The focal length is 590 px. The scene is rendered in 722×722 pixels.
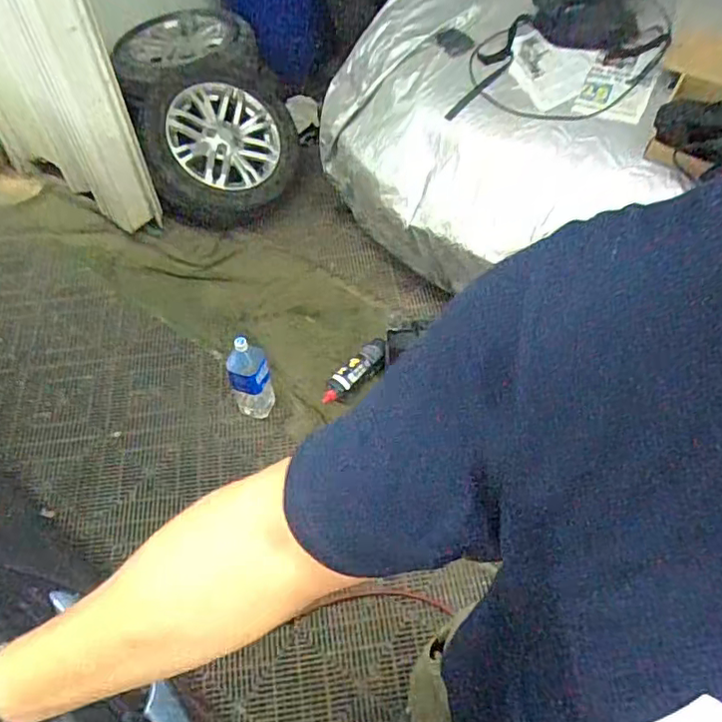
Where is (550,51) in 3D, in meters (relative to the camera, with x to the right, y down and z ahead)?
(0.550, -0.898, 1.745)

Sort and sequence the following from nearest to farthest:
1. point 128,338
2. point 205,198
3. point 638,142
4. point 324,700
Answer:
point 324,700 < point 638,142 < point 128,338 < point 205,198

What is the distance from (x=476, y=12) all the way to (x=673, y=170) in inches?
34.74

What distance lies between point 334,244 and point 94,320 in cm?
93.0

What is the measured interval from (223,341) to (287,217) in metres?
0.63

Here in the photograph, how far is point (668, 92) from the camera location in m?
1.54

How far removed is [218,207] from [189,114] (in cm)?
34.9

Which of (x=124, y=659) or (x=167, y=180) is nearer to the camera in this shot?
(x=124, y=659)

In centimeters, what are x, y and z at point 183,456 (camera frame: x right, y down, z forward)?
(-53.6, 28.8, 178.0)

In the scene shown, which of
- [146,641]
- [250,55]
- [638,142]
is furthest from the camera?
[250,55]

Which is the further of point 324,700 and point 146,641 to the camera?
point 324,700

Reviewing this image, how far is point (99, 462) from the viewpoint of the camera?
1688 mm

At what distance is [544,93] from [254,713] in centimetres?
173.7

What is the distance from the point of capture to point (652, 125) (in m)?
1.50

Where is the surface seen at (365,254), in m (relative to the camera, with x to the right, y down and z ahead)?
(0.016, -0.397, 2.222)

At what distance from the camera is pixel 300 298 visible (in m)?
2.19

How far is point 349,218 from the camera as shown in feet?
7.40

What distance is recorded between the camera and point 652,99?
156.3 centimetres

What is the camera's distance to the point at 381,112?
188.6cm

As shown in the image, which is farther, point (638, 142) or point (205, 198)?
point (205, 198)

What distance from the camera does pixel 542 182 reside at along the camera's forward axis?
1570 mm

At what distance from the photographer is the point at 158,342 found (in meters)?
2.02

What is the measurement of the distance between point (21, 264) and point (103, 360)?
0.70m
